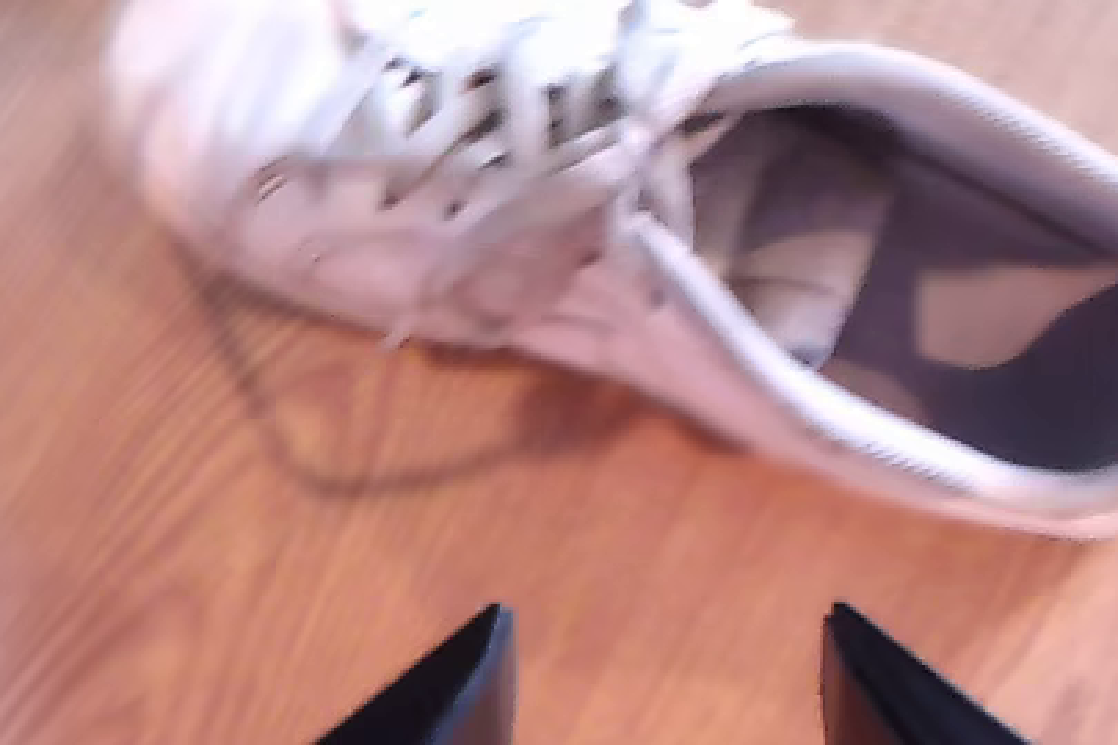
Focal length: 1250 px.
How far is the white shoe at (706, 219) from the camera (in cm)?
25.0
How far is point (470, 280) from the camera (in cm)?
24.9
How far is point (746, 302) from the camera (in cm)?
25.8
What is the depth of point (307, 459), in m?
0.32
